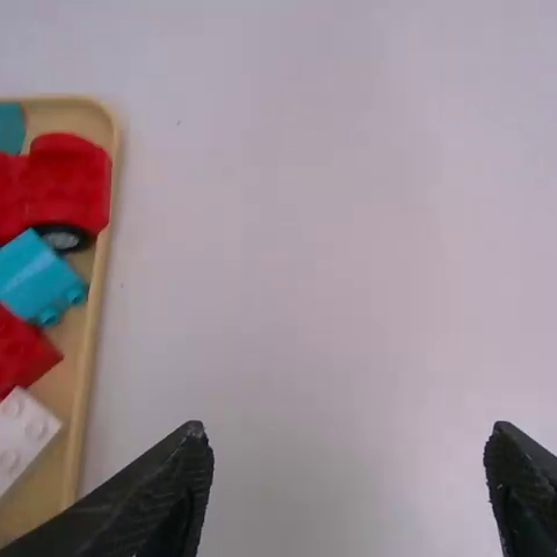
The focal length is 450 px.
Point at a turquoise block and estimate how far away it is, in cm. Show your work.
Pixel: (27, 277)
Endpoints: (7, 307), (59, 255)
Size in pixels = √((59 - 7)² + (307 - 255)²) = 74 px
Physical size ≈ 3.3 cm
Distance = focal length × physical size / size in pixels = 450 × 3.3 / 74 = 20.1 cm
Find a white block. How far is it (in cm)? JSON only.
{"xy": [8, 450], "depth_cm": 20.6}
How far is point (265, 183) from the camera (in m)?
0.270
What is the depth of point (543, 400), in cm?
22.8
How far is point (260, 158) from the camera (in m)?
0.276
